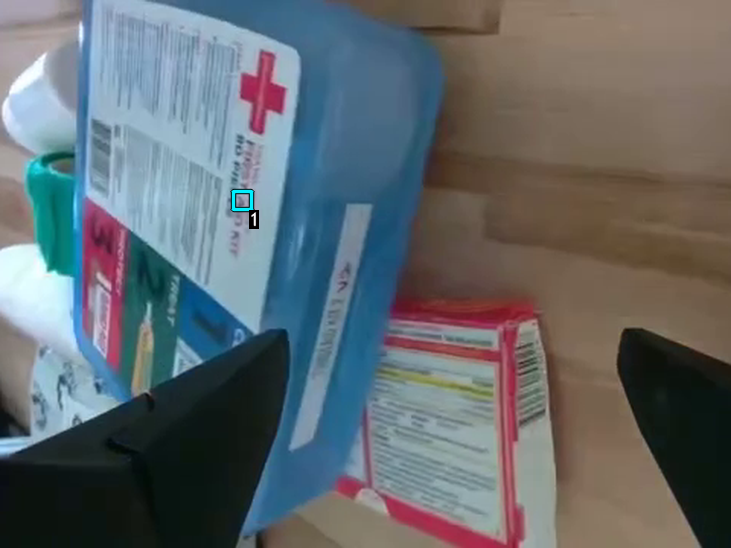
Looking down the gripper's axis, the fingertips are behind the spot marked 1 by 27 millimetres.
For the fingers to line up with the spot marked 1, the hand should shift 55 millimetres left.
